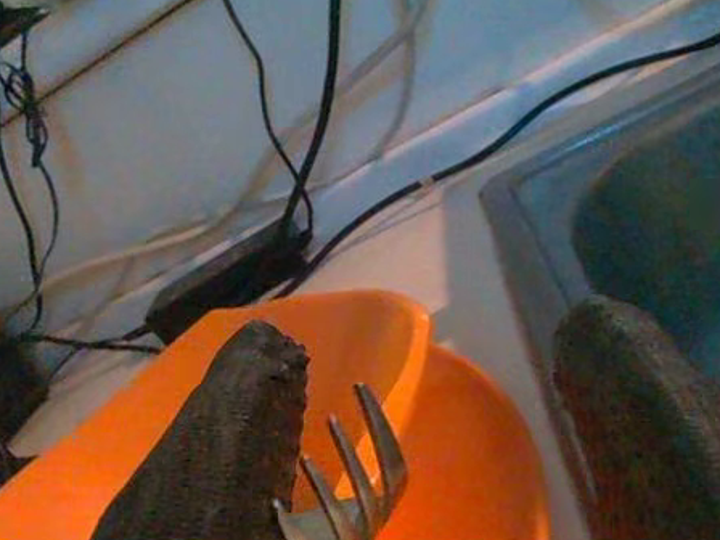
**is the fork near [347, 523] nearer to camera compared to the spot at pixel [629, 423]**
no

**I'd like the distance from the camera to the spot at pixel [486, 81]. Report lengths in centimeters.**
Approximately 47.0 centimeters.

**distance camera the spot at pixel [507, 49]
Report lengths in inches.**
Approximately 18.1 inches.

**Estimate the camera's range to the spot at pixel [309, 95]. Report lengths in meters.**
The camera is 0.464 meters from the spot at pixel [309, 95].

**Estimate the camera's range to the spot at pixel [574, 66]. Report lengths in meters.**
Looks like 0.456 meters.

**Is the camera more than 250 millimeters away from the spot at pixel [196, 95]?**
yes

